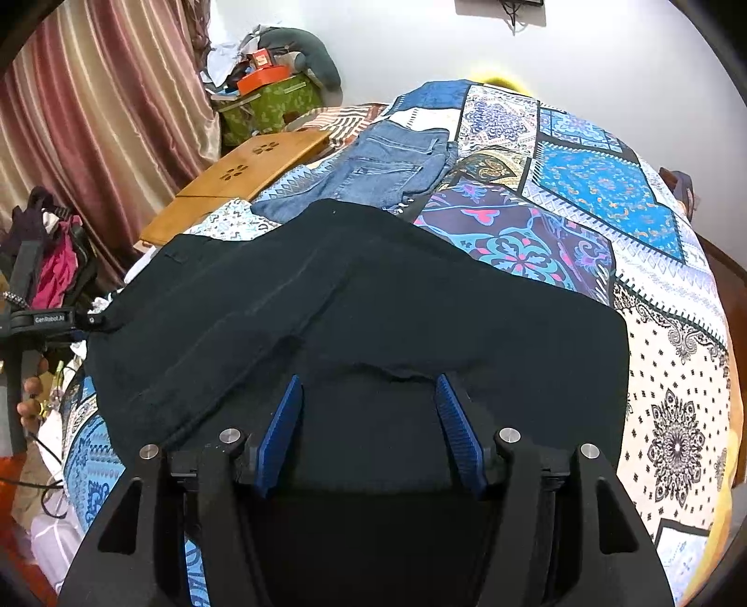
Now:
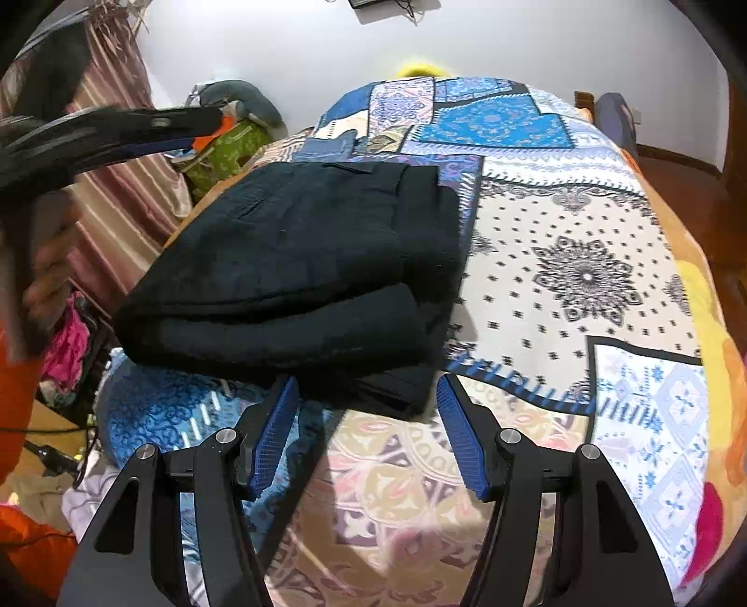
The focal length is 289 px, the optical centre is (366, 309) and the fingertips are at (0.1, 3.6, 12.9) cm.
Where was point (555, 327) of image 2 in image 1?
[646, 509]
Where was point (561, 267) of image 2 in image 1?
[664, 433]
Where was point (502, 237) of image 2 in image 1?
[635, 387]
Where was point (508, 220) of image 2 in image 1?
[636, 356]
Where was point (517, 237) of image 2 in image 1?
[643, 387]
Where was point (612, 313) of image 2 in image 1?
[682, 493]
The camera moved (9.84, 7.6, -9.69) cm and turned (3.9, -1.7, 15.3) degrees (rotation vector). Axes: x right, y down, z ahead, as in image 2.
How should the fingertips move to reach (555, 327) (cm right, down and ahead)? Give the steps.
Match in image 1: (646, 509)
Lens distortion: too large to triangulate
Depth ≈ 16.6 cm
Right of the camera ≈ 12.8 cm
Down from the camera ≈ 1.2 cm
From the fingertips = (right, down, depth) - fingertips = (12.8, 1.2, 16.6) - (0.1, 3.6, 12.9) = (12.7, -2.4, 3.7) cm
Would closing now pinch that exact spot? no
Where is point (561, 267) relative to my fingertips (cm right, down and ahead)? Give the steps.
Match in image 1: (664, 433)
Lens distortion: too large to triangulate
Depth ≈ 20.1 cm
Right of the camera ≈ 16.4 cm
Down from the camera ≈ -3.5 cm
From the fingertips = (right, down, depth) - fingertips = (16.4, -3.5, 20.1) - (0.1, 3.6, 12.9) = (16.3, -7.1, 7.2) cm
Would closing now pinch that exact spot? no
